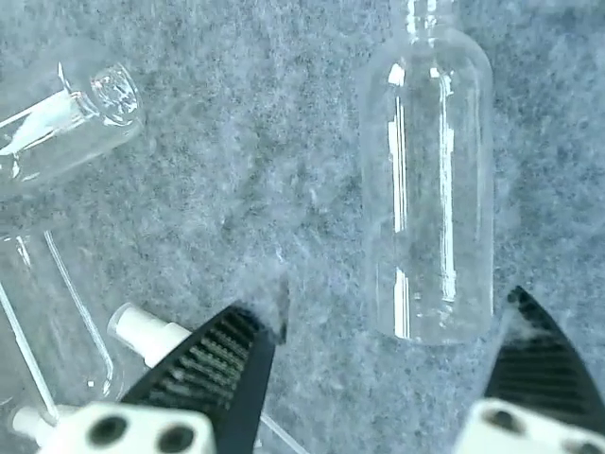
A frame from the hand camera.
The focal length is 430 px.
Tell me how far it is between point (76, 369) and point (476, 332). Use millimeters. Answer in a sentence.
As the crow flies, point (76, 369) to point (476, 332) is 206 millimeters.
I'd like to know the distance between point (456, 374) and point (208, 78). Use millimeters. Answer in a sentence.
The estimated distance from point (208, 78) to point (456, 374) is 157 millimeters.
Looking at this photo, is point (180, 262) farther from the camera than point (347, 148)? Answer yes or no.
Yes.
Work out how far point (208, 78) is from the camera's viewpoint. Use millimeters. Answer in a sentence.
From where the picture was taken, point (208, 78) is about 178 millimeters away.
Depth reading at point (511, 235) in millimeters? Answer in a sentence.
The estimated depth of point (511, 235) from the camera is 155 millimeters.
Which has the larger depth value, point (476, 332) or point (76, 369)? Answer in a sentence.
Between point (476, 332) and point (76, 369), the object deeper in the scene is point (76, 369).
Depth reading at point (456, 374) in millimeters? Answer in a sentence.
Measured from the camera, point (456, 374) is 172 millimeters away.
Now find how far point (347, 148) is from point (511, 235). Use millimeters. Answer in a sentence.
In the real scene, point (511, 235) and point (347, 148) are separated by 68 millimeters, point to point.
